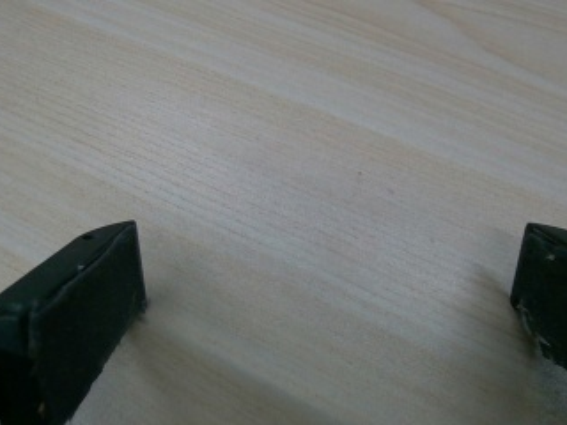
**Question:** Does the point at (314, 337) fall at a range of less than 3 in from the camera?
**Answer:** no

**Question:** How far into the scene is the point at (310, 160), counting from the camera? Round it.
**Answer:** roughly 5 in

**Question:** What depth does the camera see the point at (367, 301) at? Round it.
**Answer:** roughly 4 in

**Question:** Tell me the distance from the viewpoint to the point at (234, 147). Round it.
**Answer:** roughly 5 in

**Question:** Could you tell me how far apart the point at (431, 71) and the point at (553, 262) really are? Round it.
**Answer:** roughly 3 in

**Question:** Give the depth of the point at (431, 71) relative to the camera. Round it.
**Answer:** roughly 5 in

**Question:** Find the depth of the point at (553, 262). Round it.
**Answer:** roughly 3 in

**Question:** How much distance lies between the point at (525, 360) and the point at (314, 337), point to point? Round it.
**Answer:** roughly 2 in

